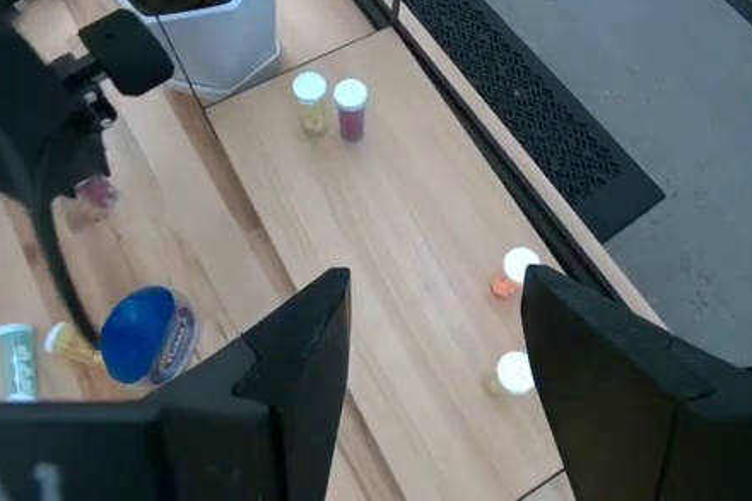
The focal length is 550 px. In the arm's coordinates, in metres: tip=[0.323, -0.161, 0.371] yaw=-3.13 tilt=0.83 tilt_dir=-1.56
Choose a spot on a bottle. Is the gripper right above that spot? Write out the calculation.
Bottle: at (308, 84)
Where the gripper would land: (395, 425)
Offset right in the image ≈ -0.070 m
Offset up in the image ≈ 0.247 m
Image right, in the arm's axes = (cos(yaw), sin(yaw)) = (cos(-3.13), sin(-3.13)) = (-1.000, -0.012)
Image up, in the arm's axes = (-sin(yaw), cos(yaw)) = (0.012, -1.000)
Move = offset right × image right + offset up × image up = -0.070 × (-1.000, -0.012) + 0.247 × (0.012, -1.000) = (0.073, -0.246) m
New position = tip + move = (0.323, -0.161) + (0.073, -0.246) = (0.396, -0.407) m
Length of the move = √(0.073² + (-0.246)²) = 0.257 m
Lined up (within 0.02 m)? 0.257 ≥ 0.02, so no
